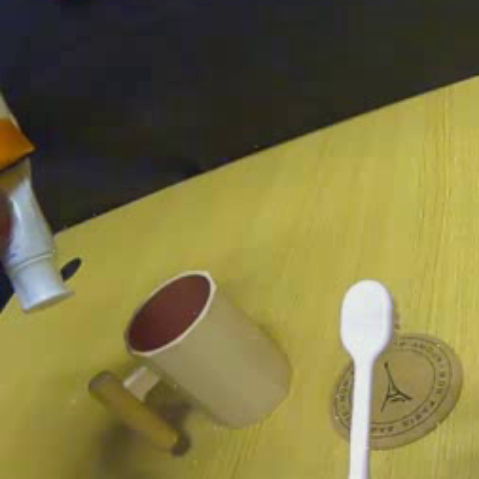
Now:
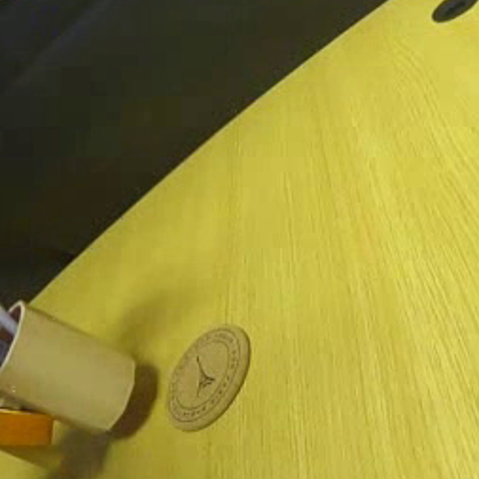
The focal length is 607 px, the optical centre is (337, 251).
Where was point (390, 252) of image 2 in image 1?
out of view
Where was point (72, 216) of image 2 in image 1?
[223, 137]
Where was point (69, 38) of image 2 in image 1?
out of view
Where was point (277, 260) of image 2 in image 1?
out of view
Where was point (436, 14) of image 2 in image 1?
out of view
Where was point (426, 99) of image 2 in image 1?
out of view
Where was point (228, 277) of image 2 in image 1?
[428, 274]
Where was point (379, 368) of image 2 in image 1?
out of view
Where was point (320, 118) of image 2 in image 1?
out of view
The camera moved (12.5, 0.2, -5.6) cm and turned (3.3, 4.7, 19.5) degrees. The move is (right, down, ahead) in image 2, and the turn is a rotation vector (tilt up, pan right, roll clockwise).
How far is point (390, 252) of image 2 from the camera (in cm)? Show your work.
Same point in image 1: out of view, so can't triangulate
Estimated depth ≈ 36.9 cm
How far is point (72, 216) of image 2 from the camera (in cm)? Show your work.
Same point in image 1: (223, 137)
Lens distortion: too large to triangulate
Estimated depth ≈ 77.8 cm
